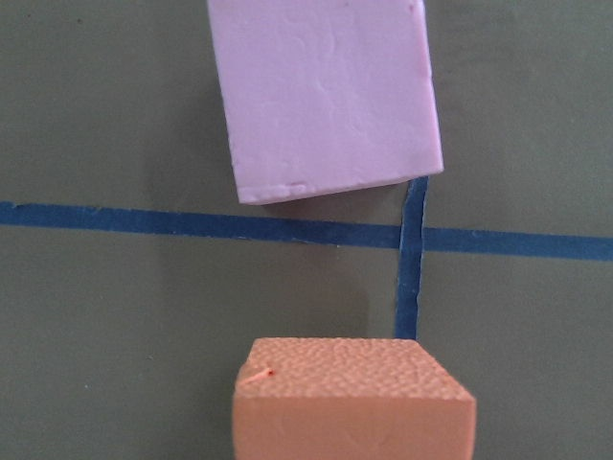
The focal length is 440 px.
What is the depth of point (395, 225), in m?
0.17
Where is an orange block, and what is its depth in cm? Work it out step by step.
Position in the image: (316, 398)
Edge pixels: (234, 399), (474, 399)
Size in the image = 474 - 234 = 240 px
Real size ≈ 4.9 cm
Distance from the camera = focal length * real size / size in the image = 440 * 4.9 / 240 = 9.0 cm
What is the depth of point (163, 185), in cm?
16.5
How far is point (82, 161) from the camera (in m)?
0.17
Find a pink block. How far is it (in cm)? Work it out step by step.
Position in the image: (327, 79)
Edge pixels: (224, 103), (430, 79)
Size in the image = sqrt((430 - 224)^2 + (103 - 79)^2) = 207 px
Real size ≈ 5.3 cm
Distance from the camera = focal length * real size / size in the image = 440 * 5.3 / 207 = 11.3 cm
